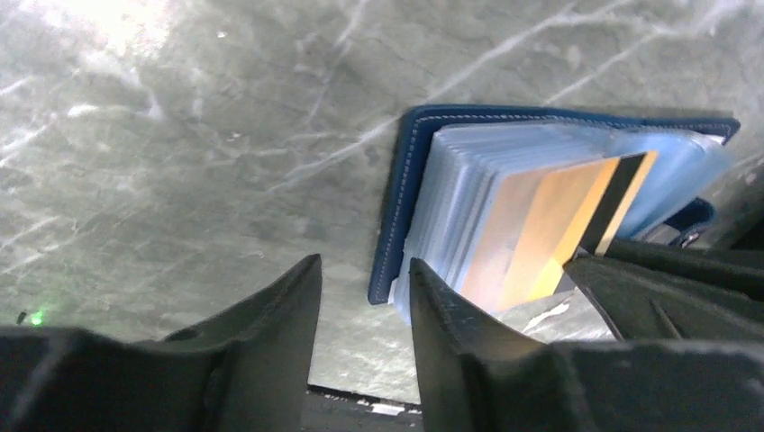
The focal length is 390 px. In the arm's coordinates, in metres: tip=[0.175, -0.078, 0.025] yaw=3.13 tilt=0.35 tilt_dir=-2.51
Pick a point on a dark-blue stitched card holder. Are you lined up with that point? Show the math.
Dark-blue stitched card holder: pixel (428, 117)
Going straight down, the gripper lands at: (353, 230)
Offset right in the picture ≈ 0.027 m
Offset up in the picture ≈ 0.050 m
Picture right, in the arm's axes = (cos(yaw), sin(yaw)) = (cos(3.13), sin(3.13)) = (-1.000, 0.012)
Picture up, in the arm's axes = (-sin(yaw), cos(yaw)) = (-0.012, -1.000)
Move = offset right · picture right + offset up · picture up = 0.027 · (-1.000, 0.012) + 0.050 · (-0.012, -1.000) = (-0.028, -0.050) m
New position = tip + move = (0.175, -0.078) + (-0.028, -0.050) = (0.147, -0.128) m
Distance to move = √((-0.028)² + (-0.050)²) = 0.057 m
Lined up (within 0.02 m)? 0.057 ≥ 0.02, so no
